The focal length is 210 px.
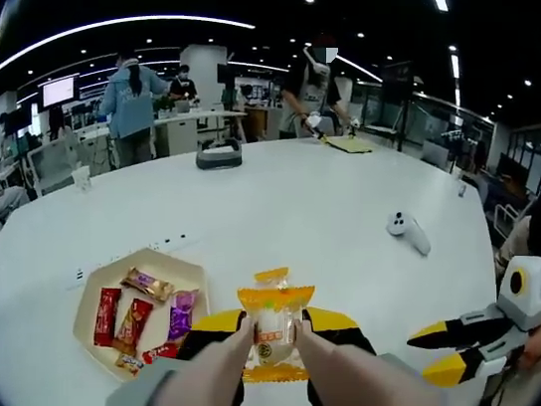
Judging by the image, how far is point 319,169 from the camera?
0.78 m

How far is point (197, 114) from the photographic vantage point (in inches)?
106.89

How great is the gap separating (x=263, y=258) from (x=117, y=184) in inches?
22.56

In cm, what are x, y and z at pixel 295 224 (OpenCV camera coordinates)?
(5.4, 4.6, 44.8)

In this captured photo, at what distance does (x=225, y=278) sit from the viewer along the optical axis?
0.995 ft

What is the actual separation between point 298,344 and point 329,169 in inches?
30.19

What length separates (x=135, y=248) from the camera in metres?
0.33

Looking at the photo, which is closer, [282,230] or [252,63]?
[282,230]

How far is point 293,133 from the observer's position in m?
1.42

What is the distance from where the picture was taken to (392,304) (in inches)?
10.27

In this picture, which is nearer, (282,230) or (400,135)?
(282,230)

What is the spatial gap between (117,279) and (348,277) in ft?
1.23

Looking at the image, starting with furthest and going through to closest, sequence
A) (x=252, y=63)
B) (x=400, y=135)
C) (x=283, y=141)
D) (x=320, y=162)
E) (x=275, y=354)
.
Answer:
(x=252, y=63), (x=400, y=135), (x=283, y=141), (x=320, y=162), (x=275, y=354)

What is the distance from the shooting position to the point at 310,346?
0.242 feet

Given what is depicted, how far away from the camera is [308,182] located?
658 mm

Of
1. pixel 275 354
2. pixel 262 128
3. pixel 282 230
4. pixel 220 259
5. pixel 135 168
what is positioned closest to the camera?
pixel 275 354

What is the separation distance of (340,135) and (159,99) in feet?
7.94

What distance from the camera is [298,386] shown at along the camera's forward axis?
0.533 ft

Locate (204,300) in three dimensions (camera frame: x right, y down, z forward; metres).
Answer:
(-0.085, 0.123, 0.239)

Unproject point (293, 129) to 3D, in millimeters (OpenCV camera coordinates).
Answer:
(165, -517, 1420)

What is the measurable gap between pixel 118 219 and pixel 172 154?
7.603 ft

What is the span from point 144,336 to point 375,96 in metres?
6.29

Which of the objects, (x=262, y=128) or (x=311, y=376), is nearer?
(x=311, y=376)
